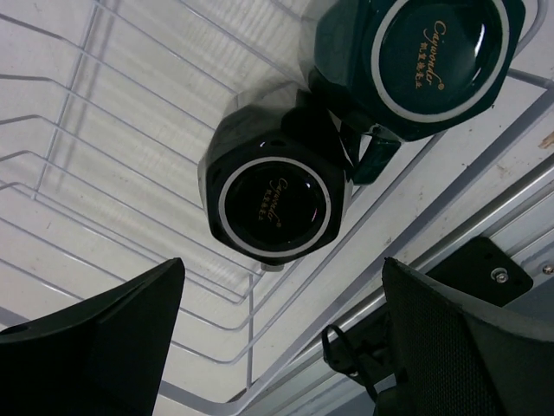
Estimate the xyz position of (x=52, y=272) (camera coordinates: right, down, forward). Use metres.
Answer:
(-0.237, 0.060, 0.344)

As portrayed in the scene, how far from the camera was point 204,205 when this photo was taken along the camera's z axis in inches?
6.05

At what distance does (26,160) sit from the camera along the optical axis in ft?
0.937

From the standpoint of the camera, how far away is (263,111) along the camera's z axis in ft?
0.489

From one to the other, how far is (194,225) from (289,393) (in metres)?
0.240

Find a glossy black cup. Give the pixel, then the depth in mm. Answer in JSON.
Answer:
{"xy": [277, 204], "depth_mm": 145}

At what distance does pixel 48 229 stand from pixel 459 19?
1.174 ft

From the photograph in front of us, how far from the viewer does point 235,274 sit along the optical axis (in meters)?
0.325

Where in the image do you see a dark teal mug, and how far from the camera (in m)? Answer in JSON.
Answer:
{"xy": [433, 52], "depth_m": 0.118}

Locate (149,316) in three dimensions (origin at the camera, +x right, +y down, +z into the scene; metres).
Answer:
(-0.044, 0.034, 0.111)

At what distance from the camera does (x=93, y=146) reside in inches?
10.79

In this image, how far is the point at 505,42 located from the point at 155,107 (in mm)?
223

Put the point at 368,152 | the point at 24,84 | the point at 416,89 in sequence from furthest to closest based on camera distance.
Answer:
the point at 24,84, the point at 368,152, the point at 416,89

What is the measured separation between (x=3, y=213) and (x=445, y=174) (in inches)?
15.40

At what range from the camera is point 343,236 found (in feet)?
0.966

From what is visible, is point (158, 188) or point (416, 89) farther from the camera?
point (158, 188)

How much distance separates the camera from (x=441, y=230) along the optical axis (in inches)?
11.23

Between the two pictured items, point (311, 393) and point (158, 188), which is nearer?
point (158, 188)

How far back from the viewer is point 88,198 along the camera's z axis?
0.979 feet
